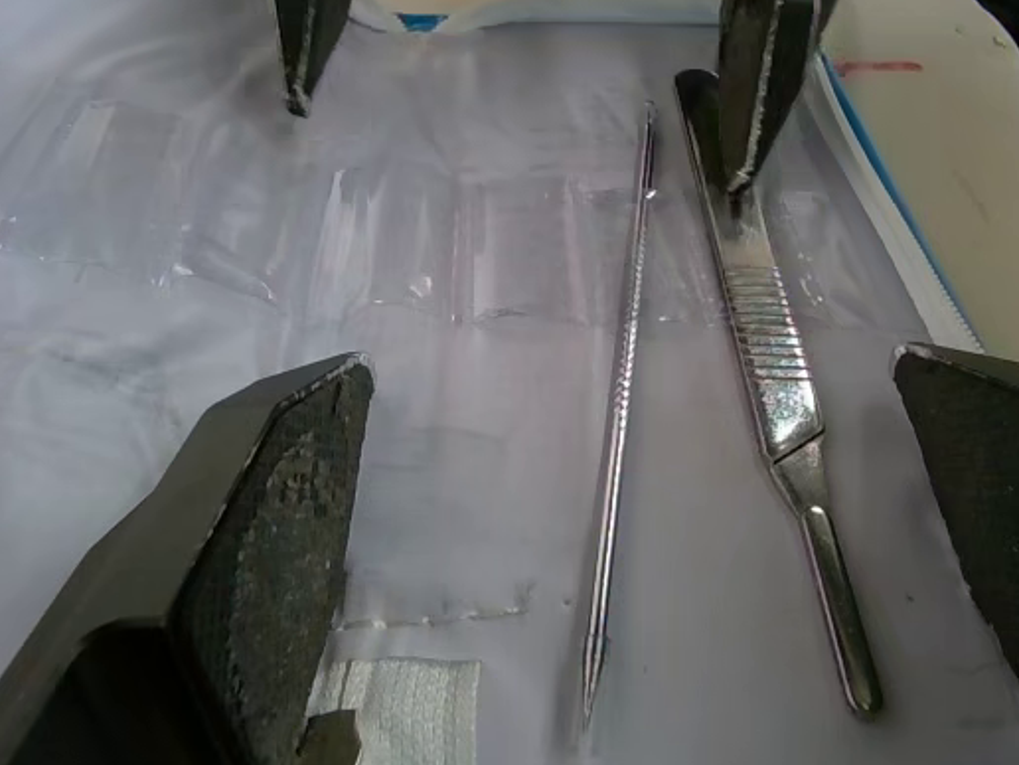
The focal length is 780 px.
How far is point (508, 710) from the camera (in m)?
0.078
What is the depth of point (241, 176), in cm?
12.2
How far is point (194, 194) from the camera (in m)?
0.117
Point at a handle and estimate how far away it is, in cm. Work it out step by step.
Pixel: (852, 655)
Opposite edges: (810, 506), (870, 717)
Apparent size = √((870 - 810)² + (717 - 506)²) = 219 px
Actual size ≈ 2.3 cm
Distance from the camera = focal length · actual size / apparent size = 780 · 2.3 / 219 = 8.2 cm
